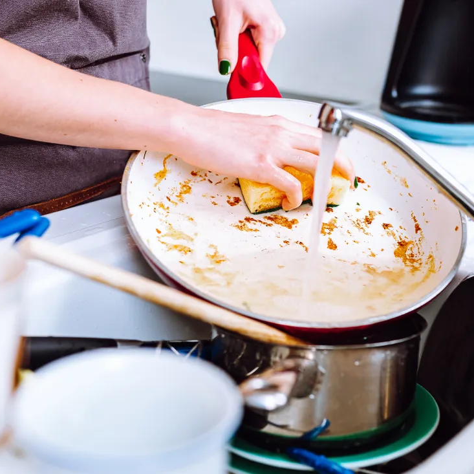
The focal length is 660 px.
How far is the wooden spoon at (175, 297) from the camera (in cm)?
47.6
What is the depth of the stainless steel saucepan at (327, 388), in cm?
52.5
